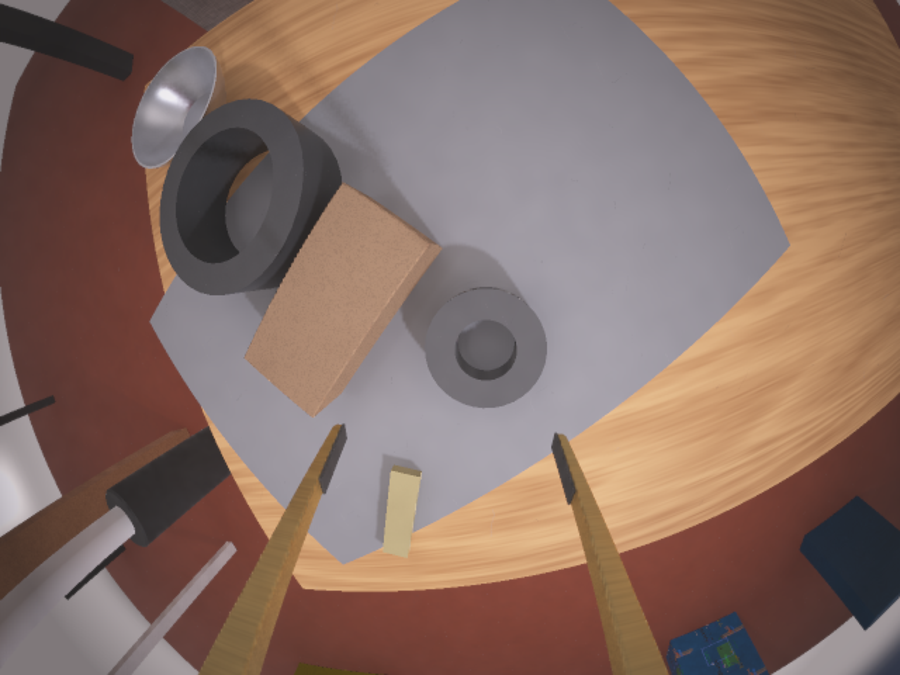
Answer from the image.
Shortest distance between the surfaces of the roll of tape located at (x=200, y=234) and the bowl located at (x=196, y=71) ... 0.006 m
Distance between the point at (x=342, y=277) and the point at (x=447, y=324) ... 0.058 m
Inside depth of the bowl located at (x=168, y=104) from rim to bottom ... 0.037 m
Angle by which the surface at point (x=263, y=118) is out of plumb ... 90 deg
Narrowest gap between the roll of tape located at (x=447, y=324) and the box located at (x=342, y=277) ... 0.020 m
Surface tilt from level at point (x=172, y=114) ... 54 deg
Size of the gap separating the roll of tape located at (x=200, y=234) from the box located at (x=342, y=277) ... 0.006 m
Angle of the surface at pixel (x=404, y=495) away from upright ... 90 deg
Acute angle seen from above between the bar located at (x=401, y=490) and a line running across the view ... 81 deg
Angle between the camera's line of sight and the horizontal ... 77 deg
